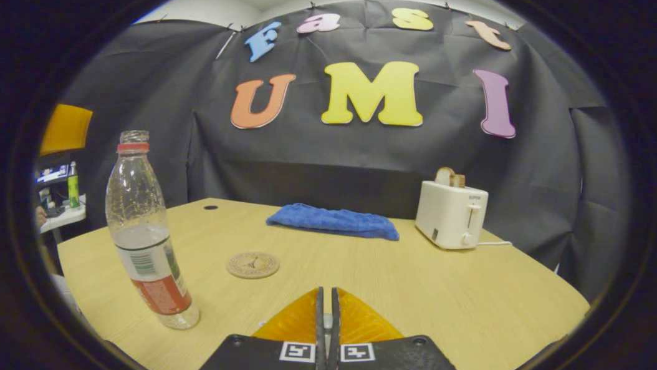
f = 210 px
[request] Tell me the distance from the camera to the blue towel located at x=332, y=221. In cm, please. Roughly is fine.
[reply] 53 cm.
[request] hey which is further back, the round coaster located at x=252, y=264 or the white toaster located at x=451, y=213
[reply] The white toaster.
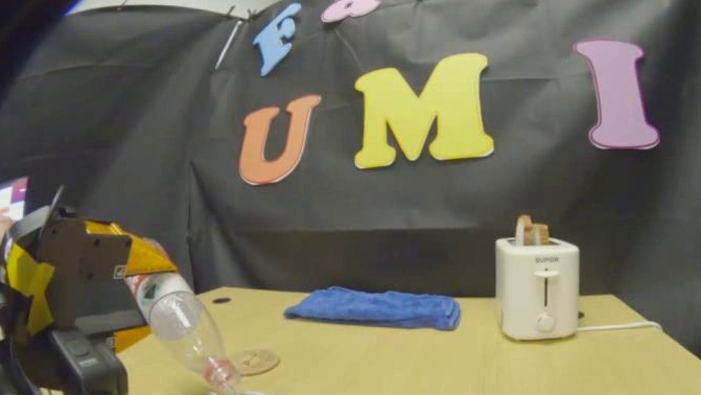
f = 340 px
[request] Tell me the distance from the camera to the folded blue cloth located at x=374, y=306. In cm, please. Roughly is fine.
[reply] 65 cm.
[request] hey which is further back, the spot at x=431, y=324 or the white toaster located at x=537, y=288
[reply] The spot at x=431, y=324.
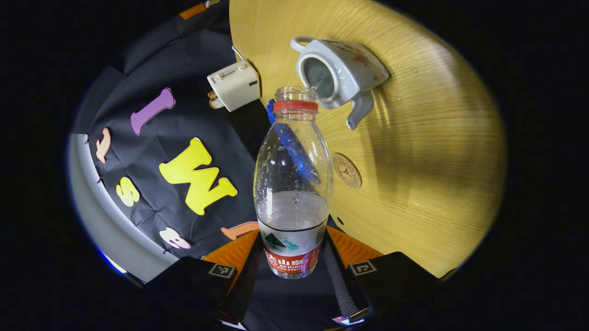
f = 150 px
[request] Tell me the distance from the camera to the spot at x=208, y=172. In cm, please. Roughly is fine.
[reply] 61 cm.
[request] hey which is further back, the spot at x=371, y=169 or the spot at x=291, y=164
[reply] The spot at x=371, y=169.
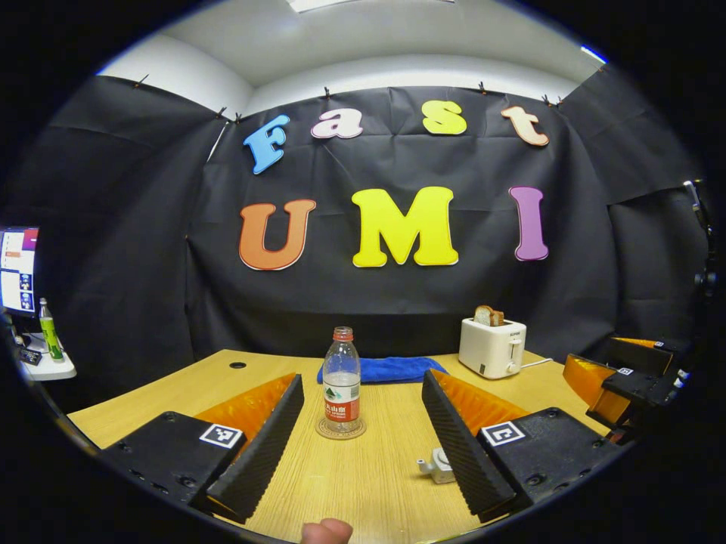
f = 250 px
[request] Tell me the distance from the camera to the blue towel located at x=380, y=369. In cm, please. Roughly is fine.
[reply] 57 cm.
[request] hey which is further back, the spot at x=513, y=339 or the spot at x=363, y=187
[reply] The spot at x=363, y=187.
